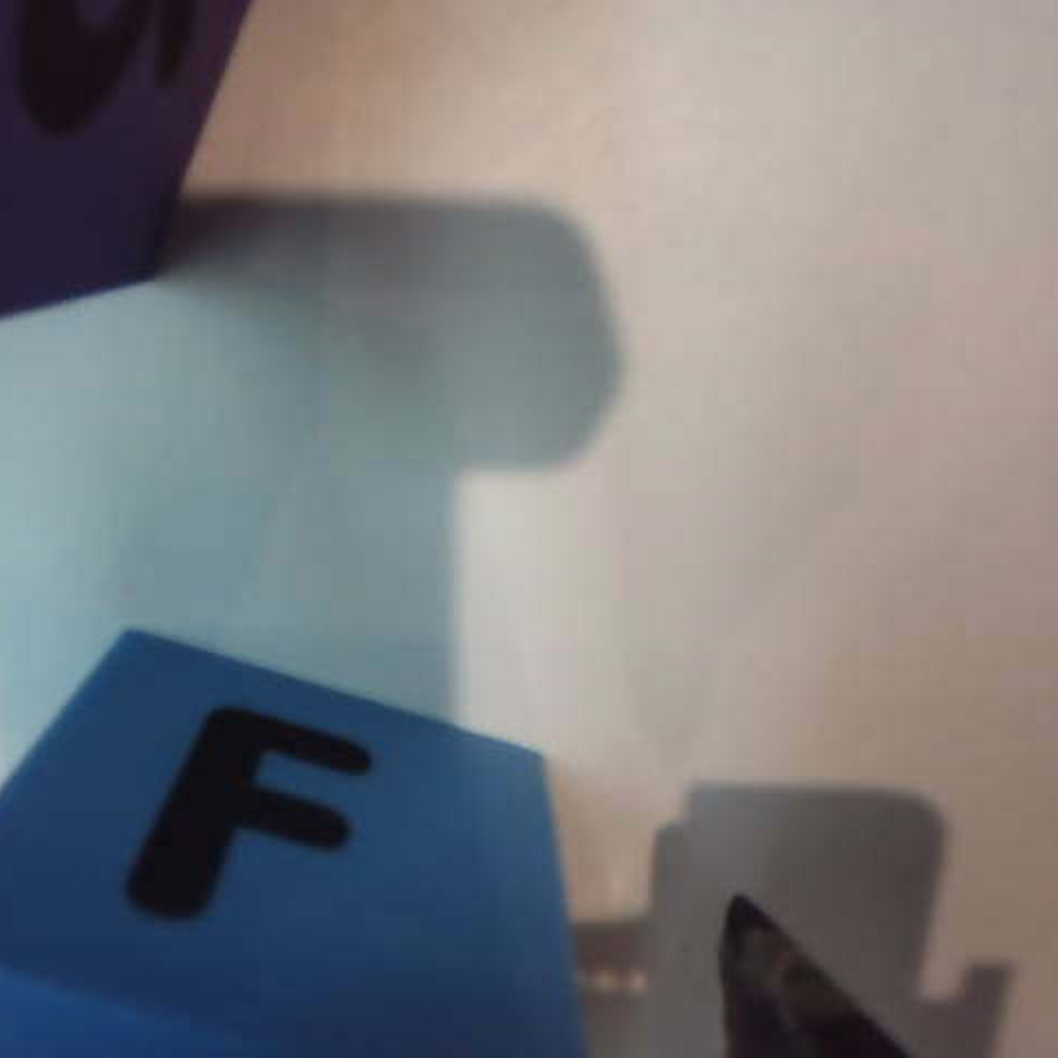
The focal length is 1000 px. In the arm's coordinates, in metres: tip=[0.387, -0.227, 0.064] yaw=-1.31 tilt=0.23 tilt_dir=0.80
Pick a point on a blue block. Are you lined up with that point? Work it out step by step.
Blue block: at (245, 882)
Spot straight below the gripper: (371, 778)
Offset right in the picture: about -0.004 m
Offset up in the picture: about 0.012 m (measured in the arm's xy plane; from this camera angle, the point appears below the landing spot)
Picture right, in the arm's axes = (cos(yaw), sin(yaw)) = (cos(-1.31), sin(-1.31)) = (0.258, -0.966)
Picture up, in the arm's axes = (-sin(yaw), cos(yaw)) = (0.966, 0.258)
Move = offset right * picture right + offset up * picture up = -0.004 * (0.258, -0.966) + 0.012 * (0.966, 0.258) = (0.011, 0.007) m
Goal = tip + move = (0.387, -0.227) + (0.011, 0.007) = (0.398, -0.220) m
Distance to move = sqrt(0.011^2 + 0.007^2) = 0.013 m
Lined up (within 0.02 m)? 0.013 < 0.02, so yes
